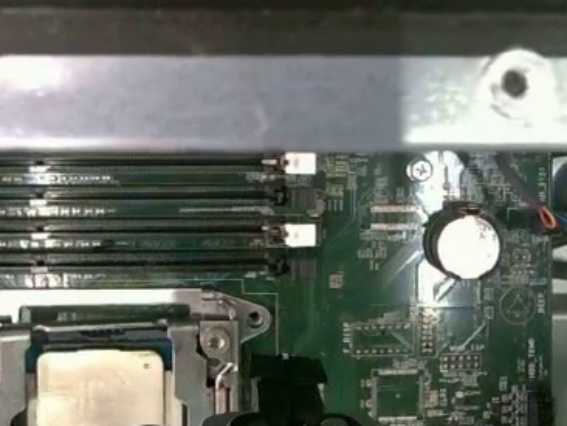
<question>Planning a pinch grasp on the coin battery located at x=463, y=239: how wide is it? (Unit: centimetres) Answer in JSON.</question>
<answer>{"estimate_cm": 2.4}</answer>
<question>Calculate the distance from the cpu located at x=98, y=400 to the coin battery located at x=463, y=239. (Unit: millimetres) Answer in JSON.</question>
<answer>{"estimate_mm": 122}</answer>
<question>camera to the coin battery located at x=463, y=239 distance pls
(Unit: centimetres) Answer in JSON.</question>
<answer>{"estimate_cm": 19.1}</answer>
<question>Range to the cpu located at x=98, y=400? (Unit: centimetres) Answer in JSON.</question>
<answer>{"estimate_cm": 18.5}</answer>
